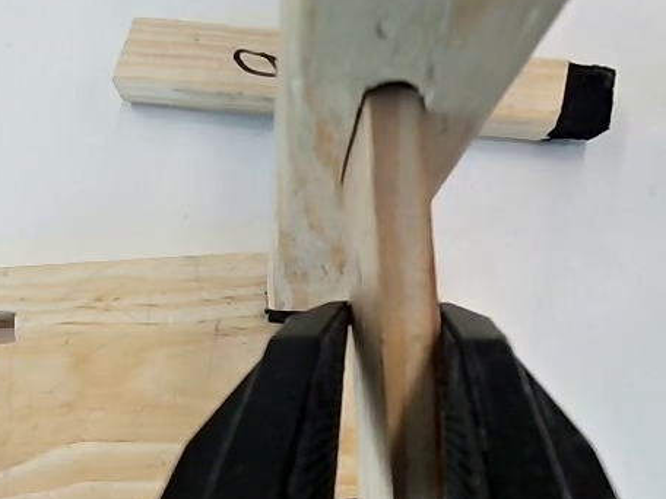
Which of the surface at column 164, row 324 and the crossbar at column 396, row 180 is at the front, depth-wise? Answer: the crossbar at column 396, row 180
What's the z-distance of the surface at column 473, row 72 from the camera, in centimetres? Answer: 7 cm
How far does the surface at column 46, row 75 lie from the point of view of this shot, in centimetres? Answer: 22 cm
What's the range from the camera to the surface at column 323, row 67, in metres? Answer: 0.08 m
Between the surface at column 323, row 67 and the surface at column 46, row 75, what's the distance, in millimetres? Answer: 194 mm
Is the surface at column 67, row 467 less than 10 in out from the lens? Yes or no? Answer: yes
